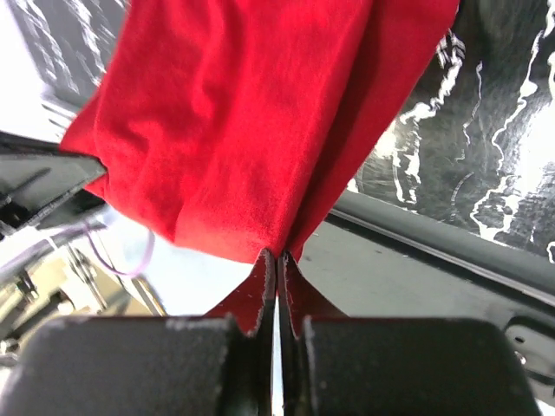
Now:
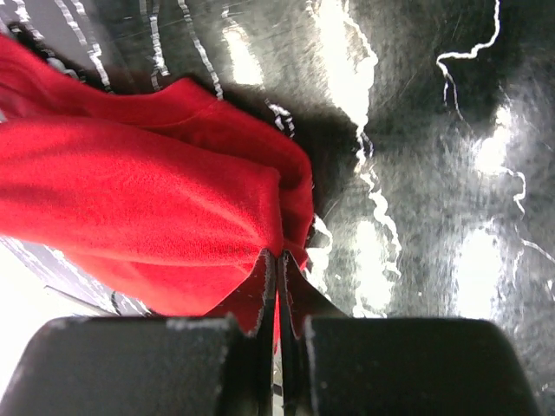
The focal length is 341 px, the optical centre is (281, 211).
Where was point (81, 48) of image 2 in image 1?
out of view
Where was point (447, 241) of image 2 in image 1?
out of view
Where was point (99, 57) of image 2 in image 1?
out of view
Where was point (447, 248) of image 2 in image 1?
out of view
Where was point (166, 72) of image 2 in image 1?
out of view
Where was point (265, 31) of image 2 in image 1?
out of view
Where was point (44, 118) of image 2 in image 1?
out of view
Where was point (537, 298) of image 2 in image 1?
out of view
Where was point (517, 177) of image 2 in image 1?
out of view
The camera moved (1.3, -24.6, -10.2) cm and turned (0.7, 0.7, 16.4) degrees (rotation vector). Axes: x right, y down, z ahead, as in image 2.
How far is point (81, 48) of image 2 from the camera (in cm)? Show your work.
Same point in image 1: out of view, so can't triangulate
Depth by eye: about 18.6 cm
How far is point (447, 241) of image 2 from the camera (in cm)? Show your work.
Same point in image 1: out of view, so can't triangulate
Depth by eye: about 15.8 cm
